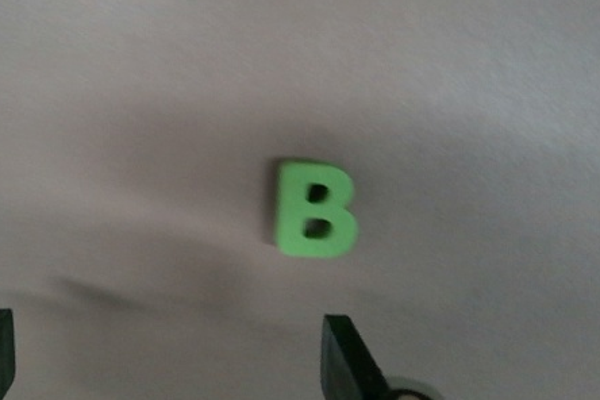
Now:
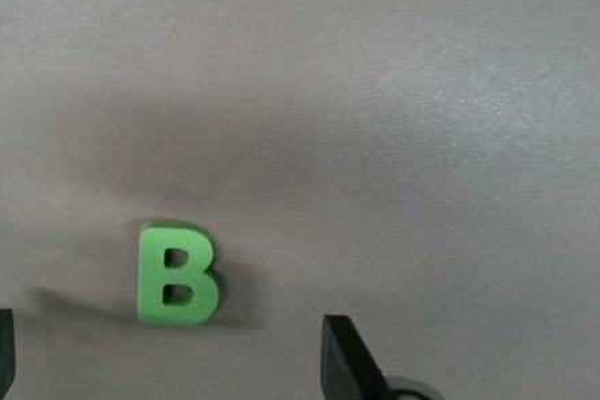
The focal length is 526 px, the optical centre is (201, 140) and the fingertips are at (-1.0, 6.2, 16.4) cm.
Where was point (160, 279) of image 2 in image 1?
[302, 213]
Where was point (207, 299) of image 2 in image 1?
[347, 235]
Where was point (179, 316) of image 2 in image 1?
[317, 251]
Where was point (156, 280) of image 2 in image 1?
[297, 213]
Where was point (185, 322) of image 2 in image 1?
[324, 256]
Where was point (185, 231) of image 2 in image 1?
[326, 169]
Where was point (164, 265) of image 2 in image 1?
[306, 199]
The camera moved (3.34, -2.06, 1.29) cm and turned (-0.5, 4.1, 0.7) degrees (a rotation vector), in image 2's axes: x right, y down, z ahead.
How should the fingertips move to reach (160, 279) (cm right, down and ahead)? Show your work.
Match in image 1: (302, 213)
Lens distortion: small
With the camera's turn undone = (302, 213) rotated by (0.5, -4.1, -0.7) degrees = (264, 207)
Shift in x = 264 - 160 = 104 px
Pixels from centre = 264 - 201 = 63 px
Depth = (focal length * move right - pixels from centre * move ahead) / shift = (526 * 3.34 - 63 * 1.29) / 104 = (1756.84 - 81.27) / 104 = 1675.57 / 104 = 16.1 cm
Right of the camera = (x - centre x) * depth / focal length = (160 - 201) * 16.1 / 526 = -1.3 cm
Down from the camera = (y - centre y) * depth / focal length = (279 - 140) * 16.1 / 526 = 4.3 cm
Offset = (right, down, depth) - fingertips = (-1.3, 4.3, 16.1) - (-1.0, 6.2, 16.4) = (-0.3, -1.9, -0.3) cm
Between the fingers? no
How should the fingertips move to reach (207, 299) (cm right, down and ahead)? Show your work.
Match in image 1: (347, 235)
Lens distortion: small
With the camera's turn undone = (347, 235) rotated by (0.5, -4.1, -0.7) degrees = (308, 227)
Shift in x = 308 - 207 = 101 px
Pixels from centre = 308 - 201 = 107 px
Depth = (focal length * move right - pixels from centre * move ahead) / shift = (526 * 3.34 - 107 * 1.29) / 101 = (1756.84 - 138.03) / 101 = 1618.81 / 101 = 16.0 cm
Right of the camera = (x - centre x) * depth / focal length = (207 - 201) * 16.0 / 526 = 0.2 cm
Down from the camera = (y - centre y) * depth / focal length = (299 - 140) * 16.0 / 526 = 4.8 cm
Offset = (right, down, depth) - fingertips = (0.2, 4.8, 16.0) - (-1.0, 6.2, 16.4) = (1.2, -1.4, -0.4) cm
Between the fingers? maybe
